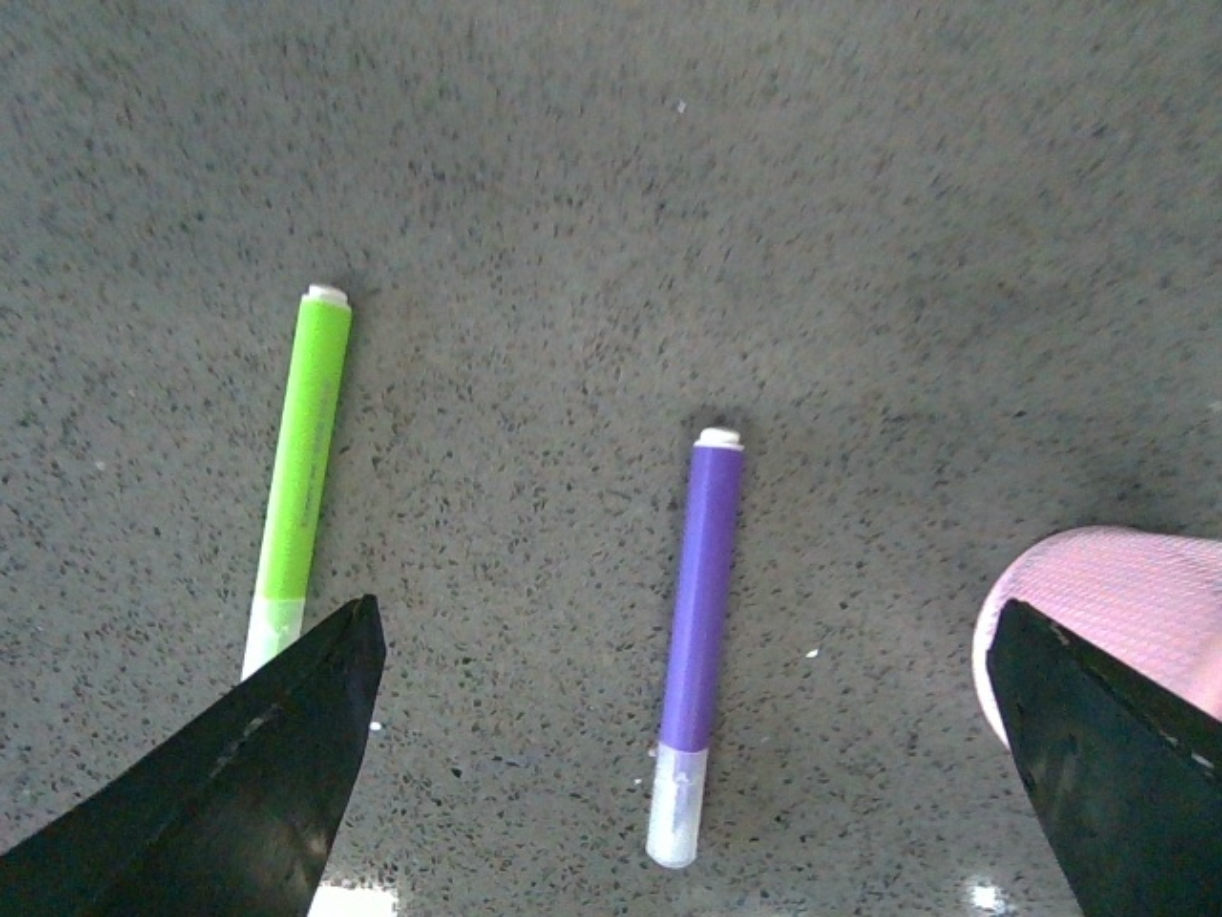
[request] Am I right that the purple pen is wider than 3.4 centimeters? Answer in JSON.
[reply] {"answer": false}
